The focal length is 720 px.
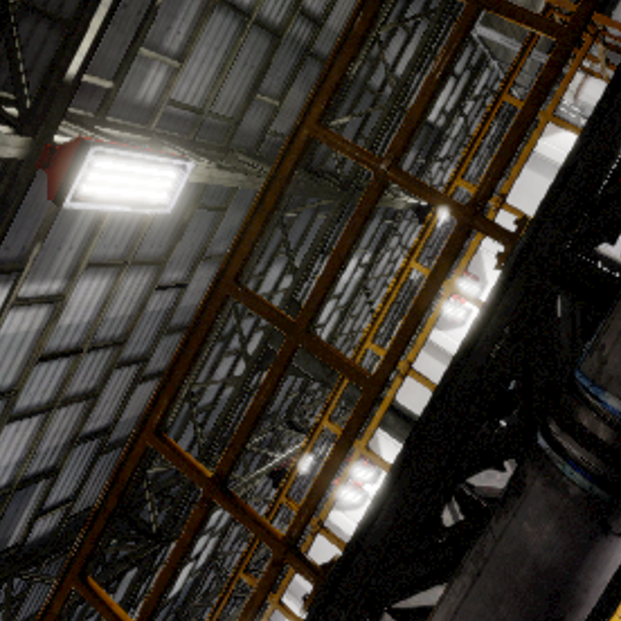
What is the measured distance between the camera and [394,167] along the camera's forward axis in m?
3.65

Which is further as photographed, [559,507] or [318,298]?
[318,298]

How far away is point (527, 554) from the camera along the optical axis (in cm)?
302

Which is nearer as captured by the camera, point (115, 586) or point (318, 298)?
point (318, 298)

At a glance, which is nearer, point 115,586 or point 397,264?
point 115,586

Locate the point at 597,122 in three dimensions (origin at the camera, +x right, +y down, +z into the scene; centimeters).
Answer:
(133, -88, 320)

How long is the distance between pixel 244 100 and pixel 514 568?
8.46 m

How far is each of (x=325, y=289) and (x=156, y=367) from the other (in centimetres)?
966

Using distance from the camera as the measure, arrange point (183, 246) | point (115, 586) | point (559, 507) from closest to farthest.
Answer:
point (559, 507), point (183, 246), point (115, 586)

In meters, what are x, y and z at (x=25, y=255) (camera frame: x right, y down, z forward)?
(-3.28, -0.70, 8.38)

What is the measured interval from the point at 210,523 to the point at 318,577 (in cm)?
1853

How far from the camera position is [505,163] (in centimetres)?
343

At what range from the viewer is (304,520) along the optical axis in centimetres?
404

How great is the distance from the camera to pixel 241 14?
8.81m

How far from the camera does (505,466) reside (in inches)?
263

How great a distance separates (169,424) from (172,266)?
4265mm

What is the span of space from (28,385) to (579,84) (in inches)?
336

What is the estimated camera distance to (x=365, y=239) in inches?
761

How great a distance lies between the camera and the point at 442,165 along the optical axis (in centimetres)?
2146

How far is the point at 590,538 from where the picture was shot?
9.59 feet

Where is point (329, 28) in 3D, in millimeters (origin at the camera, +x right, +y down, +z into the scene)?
(318, -4629, 11062)

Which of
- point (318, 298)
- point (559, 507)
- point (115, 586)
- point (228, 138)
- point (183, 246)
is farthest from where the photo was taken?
point (115, 586)

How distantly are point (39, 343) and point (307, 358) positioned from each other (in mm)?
4974
